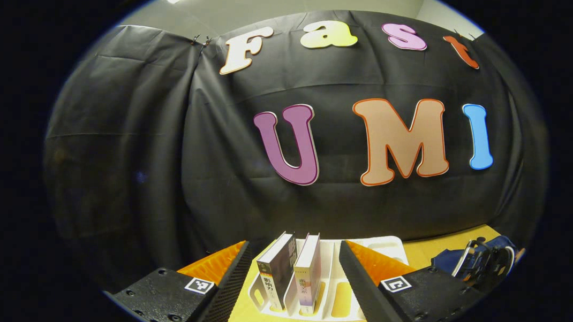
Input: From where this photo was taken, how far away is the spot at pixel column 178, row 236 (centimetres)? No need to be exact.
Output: 54 cm
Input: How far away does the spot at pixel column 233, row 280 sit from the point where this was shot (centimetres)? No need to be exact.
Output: 8 cm
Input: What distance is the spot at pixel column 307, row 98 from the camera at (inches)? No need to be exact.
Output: 21 in
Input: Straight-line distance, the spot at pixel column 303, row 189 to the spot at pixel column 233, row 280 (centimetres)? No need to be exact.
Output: 52 cm
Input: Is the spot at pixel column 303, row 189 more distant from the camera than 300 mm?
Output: yes
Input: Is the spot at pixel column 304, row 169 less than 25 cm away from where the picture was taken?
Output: no
